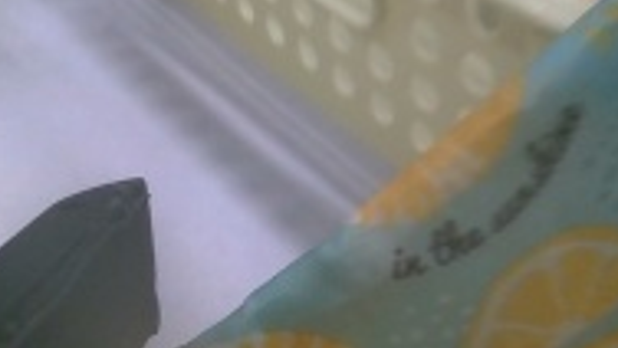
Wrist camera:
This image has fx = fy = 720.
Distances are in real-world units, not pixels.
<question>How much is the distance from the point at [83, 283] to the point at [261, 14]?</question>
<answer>Around 145 mm, point to point.</answer>
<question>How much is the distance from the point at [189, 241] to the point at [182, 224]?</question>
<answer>Around 6 mm, point to point.</answer>
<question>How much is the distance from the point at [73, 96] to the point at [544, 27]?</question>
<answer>Around 160 mm, point to point.</answer>
